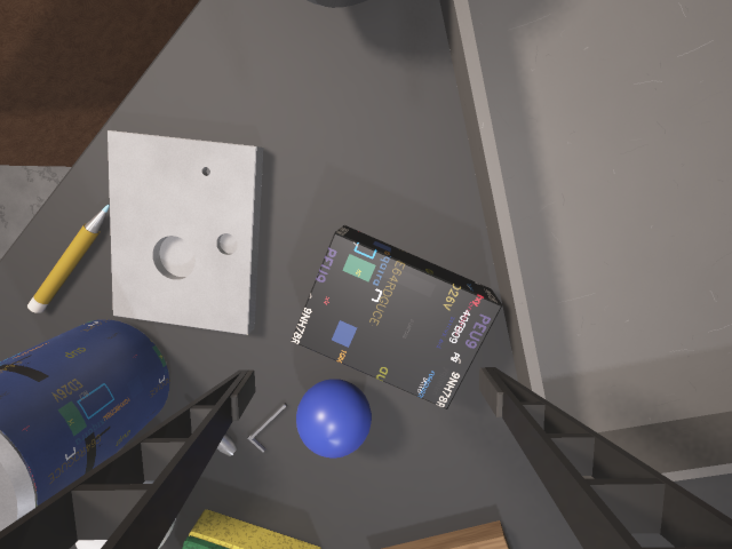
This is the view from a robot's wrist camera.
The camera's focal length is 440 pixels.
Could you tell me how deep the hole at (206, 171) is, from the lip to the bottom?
0.2 in
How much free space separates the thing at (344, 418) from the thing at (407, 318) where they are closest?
0.7 in
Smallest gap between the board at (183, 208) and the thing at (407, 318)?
1.2 in
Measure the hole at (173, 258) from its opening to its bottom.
0.3 in
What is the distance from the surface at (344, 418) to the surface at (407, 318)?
2.5 in
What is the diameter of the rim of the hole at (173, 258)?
1.0 in
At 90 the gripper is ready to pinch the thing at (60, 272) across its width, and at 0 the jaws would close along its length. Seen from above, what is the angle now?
47 degrees
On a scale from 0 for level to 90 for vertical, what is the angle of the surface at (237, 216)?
0 degrees
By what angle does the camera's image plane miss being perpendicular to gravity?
14 degrees
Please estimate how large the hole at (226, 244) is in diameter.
0.5 in
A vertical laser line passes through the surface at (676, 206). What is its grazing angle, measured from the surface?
90 degrees
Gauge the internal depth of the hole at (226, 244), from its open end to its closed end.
0.2 in
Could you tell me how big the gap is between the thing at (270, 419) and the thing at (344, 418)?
0.7 in
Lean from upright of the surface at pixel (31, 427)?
0 degrees
